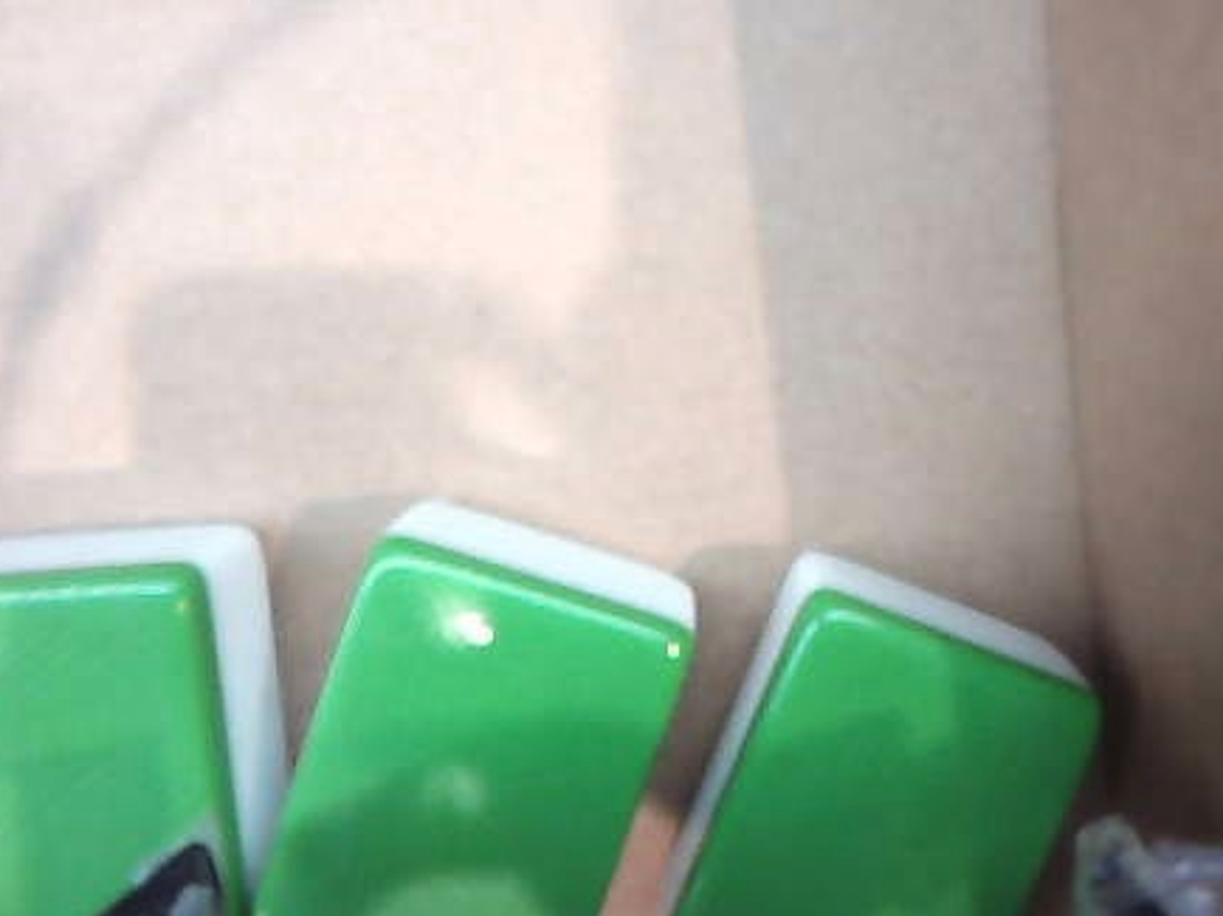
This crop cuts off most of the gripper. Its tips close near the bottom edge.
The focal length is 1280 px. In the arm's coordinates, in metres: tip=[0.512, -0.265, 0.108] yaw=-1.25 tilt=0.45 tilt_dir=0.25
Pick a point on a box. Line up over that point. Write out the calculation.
Box: at (711, 142)
Where the gripper would land: (664, 768)
Gap right in the picture ≈ 0.003 m
Gap up in the picture ≈ 0.062 m
Picture right, in the arm's axes = (cos(yaw), sin(yaw)) = (cos(-1.25), sin(-1.25)) = (0.315, -0.949)
Picture up, in the arm's axes = (-sin(yaw), cos(yaw)) = (0.949, 0.315)
Move = gap right × picture right + gap up × picture up = 0.003 × (0.315, -0.949) + 0.062 × (0.949, 0.315) = (0.060, 0.017) m
Goal = tip + move = (0.512, -0.265) + (0.060, 0.017) = (0.572, -0.248) m
Length of the move = √(0.060² + 0.017²) = 0.062 m
Lined up to begin with (within 0.02 m)? 0.062 ≥ 0.02, so no
